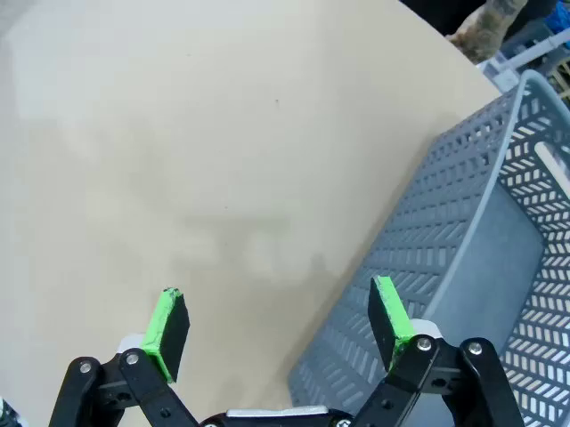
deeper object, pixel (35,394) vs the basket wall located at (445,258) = Pixel (35,394)
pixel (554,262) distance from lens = 27.7 cm
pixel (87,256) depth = 22.2 cm
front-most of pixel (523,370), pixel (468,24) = Pixel (523,370)
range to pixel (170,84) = 24.2 cm
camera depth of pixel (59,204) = 22.0 cm
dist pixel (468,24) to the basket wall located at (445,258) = 51.8 cm
